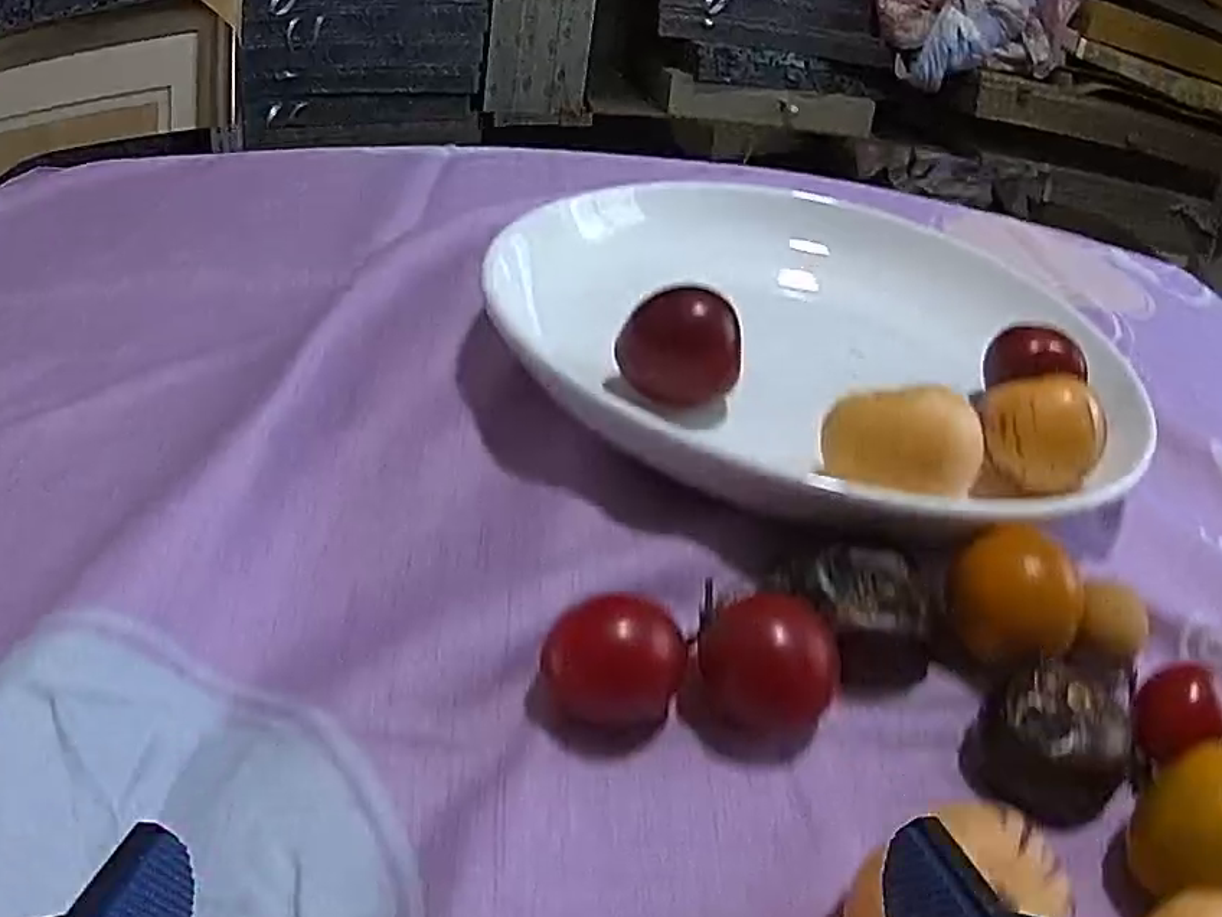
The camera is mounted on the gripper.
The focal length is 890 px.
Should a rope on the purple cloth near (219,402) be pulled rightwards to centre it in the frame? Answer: yes
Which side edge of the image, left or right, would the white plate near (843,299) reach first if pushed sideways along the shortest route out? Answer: right
